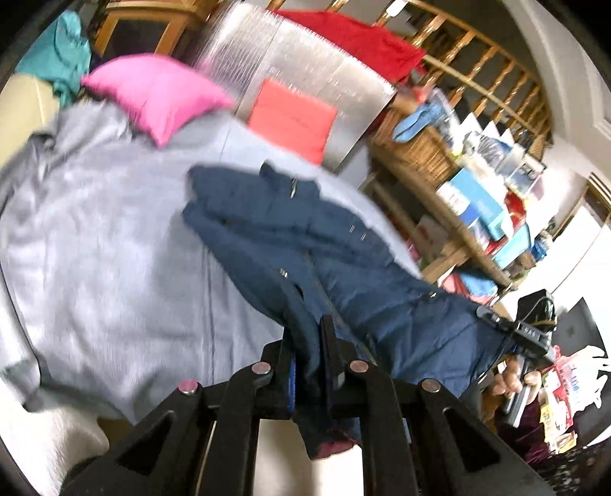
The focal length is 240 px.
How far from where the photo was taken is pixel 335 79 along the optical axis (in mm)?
836

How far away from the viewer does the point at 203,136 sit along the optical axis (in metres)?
0.53

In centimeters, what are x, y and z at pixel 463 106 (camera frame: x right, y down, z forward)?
(107.9, -106.3, 105.7)

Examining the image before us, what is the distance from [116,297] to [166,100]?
16.85 inches

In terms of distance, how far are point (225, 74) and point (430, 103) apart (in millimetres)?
866

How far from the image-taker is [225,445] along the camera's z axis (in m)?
0.04

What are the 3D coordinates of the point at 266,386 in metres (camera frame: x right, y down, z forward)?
(-0.013, 0.041, 0.069)

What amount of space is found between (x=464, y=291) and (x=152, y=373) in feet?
4.61

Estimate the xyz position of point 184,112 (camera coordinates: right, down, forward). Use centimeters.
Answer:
(-28.2, -35.0, 41.3)

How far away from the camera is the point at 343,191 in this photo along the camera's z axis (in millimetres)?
852

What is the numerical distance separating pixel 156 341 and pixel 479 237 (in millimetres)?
1000

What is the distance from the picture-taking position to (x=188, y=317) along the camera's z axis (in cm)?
24.5

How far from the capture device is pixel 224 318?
0.27 metres

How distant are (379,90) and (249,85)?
24.01 inches

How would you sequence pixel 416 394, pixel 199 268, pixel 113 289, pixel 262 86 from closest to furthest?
pixel 416 394 < pixel 113 289 < pixel 199 268 < pixel 262 86

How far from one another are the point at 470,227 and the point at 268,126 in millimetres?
884

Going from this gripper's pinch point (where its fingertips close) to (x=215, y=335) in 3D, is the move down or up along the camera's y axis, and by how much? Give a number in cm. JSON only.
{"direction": "down", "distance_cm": 5.2}

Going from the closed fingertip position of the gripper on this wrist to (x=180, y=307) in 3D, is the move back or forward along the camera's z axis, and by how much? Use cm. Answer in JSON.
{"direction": "forward", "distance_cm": 11.6}

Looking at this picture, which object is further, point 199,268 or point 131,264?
point 199,268

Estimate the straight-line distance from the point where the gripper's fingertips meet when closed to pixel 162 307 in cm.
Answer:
19.6

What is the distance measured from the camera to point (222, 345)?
25.2 cm

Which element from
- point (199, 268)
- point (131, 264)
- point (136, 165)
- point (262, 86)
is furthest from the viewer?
point (262, 86)

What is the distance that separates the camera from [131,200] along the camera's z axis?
0.29 m

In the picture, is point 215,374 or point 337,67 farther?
point 337,67

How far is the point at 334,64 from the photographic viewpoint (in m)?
0.77

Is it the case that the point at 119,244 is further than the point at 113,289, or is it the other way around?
the point at 119,244

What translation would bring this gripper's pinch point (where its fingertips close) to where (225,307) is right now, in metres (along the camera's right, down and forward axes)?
(-0.100, 0.023, 0.151)
